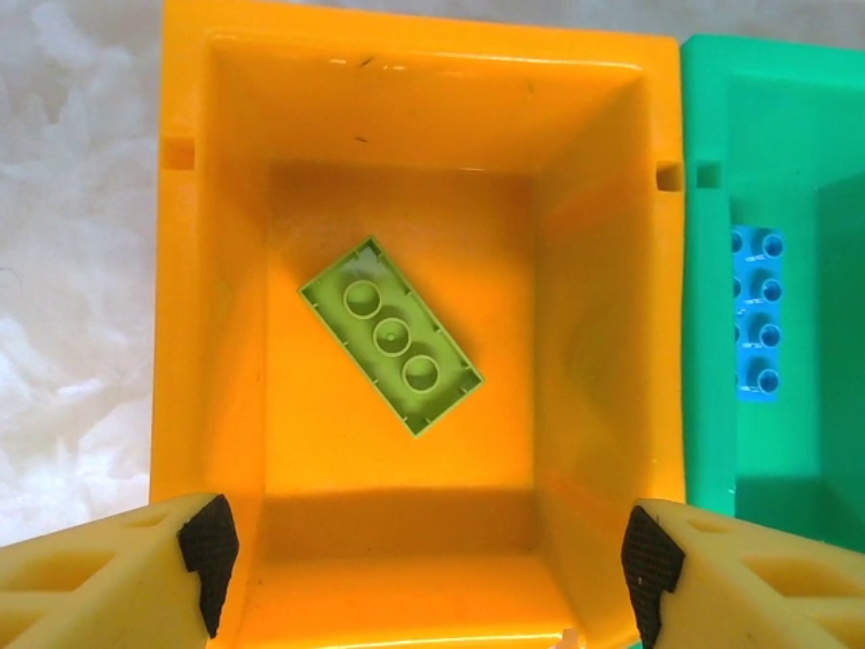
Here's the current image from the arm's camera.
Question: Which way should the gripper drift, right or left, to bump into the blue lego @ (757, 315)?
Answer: right

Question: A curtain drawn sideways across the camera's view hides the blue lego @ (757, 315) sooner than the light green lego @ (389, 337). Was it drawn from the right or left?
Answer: right

